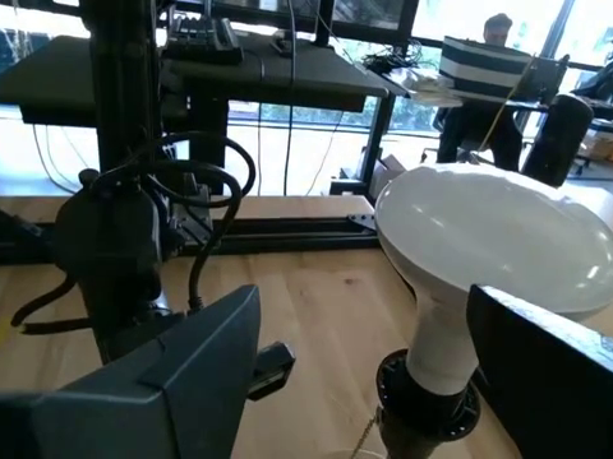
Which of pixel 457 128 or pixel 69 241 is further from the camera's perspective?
pixel 457 128

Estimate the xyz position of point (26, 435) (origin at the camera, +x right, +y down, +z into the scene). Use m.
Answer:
(-0.024, 0.018, 0.037)

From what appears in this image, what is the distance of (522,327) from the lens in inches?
3.07

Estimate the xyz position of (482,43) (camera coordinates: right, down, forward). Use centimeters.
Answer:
(87.2, -92.1, 199.8)

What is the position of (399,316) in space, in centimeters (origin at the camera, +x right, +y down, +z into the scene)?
(12.8, 12.0, 56.3)

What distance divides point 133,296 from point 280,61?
79.0cm

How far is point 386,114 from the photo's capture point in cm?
238.4

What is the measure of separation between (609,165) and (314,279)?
4.275 meters

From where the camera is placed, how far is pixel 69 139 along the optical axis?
263.7 centimetres

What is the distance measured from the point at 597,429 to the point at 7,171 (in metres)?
2.761

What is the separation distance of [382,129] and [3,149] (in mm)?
2203

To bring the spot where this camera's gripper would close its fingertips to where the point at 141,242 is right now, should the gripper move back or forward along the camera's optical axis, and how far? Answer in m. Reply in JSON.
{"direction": "forward", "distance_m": 0.150}

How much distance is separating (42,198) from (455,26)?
11.333 feet

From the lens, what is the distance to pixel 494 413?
0.445 m

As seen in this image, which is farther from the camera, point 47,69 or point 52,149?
point 52,149

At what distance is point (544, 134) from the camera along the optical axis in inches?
47.20

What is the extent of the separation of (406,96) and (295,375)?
1769 mm

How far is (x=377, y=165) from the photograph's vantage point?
2613 millimetres

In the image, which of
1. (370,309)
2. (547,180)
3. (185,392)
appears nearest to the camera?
(185,392)

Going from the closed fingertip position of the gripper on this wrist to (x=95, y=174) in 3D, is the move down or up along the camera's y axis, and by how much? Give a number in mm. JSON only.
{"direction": "up", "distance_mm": 58}

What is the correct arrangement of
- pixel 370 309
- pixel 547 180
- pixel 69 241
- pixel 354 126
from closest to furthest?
pixel 69 241, pixel 370 309, pixel 547 180, pixel 354 126

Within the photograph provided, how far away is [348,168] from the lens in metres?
2.782

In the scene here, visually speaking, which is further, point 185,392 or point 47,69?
point 47,69

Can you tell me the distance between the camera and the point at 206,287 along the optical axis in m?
0.564

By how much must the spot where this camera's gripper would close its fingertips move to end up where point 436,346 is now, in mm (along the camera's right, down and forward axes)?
(41, 33, 72)

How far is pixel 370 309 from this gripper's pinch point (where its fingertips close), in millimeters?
475

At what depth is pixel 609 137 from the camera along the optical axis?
3.558m
